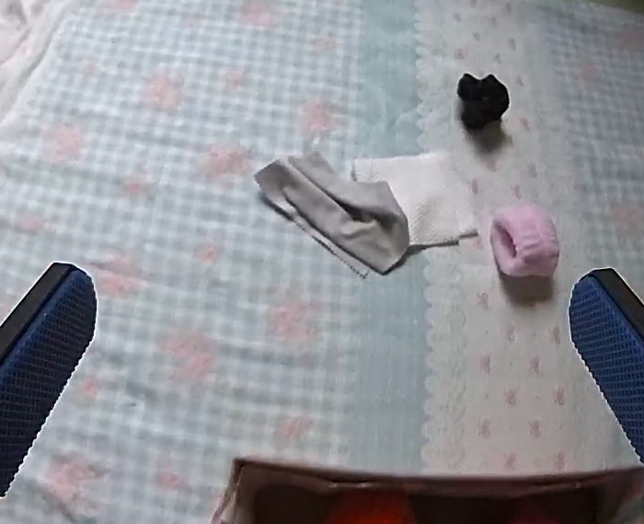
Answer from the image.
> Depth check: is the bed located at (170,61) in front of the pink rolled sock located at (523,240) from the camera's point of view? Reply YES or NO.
NO
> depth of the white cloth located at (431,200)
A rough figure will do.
549 mm
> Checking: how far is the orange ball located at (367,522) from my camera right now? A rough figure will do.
384 mm
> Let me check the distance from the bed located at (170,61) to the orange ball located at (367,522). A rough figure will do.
499 mm
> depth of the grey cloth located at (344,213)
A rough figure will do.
536 mm
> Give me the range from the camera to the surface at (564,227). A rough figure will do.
555 mm
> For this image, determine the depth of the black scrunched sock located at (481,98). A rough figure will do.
559 mm
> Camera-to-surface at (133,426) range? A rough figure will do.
447 mm
